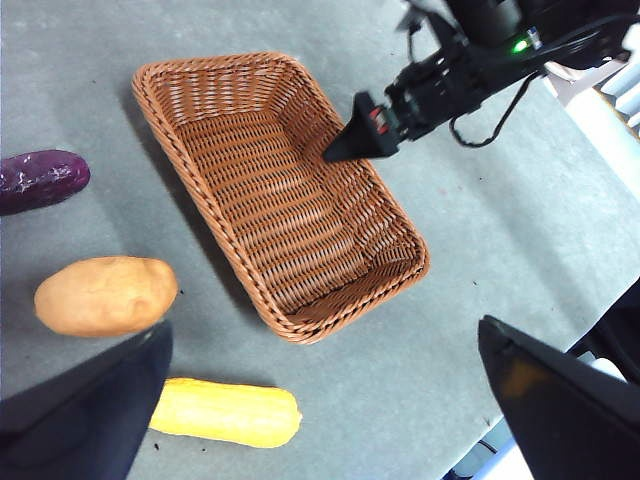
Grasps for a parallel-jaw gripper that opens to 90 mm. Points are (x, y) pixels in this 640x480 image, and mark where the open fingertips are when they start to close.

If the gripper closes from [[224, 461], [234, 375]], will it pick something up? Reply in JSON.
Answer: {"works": true}

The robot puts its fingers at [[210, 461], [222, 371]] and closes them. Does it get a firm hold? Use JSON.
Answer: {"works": true}

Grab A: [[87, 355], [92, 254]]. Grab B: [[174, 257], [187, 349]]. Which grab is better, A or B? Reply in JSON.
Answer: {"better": "A", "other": "slips"}

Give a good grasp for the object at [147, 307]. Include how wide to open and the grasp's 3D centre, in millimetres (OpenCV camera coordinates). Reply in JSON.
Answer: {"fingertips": [[90, 359], [108, 252]], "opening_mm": 83, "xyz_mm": [-167, 46, 336]}

